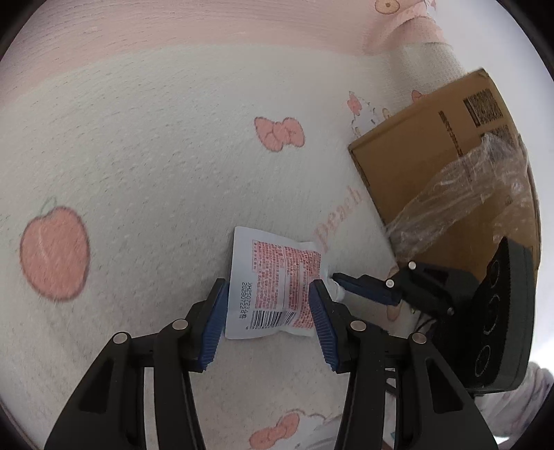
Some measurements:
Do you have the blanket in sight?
yes
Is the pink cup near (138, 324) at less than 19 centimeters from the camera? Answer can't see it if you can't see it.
can't see it
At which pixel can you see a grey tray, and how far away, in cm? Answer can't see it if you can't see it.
can't see it
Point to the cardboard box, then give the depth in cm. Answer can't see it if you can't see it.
(432, 166), 15 centimeters
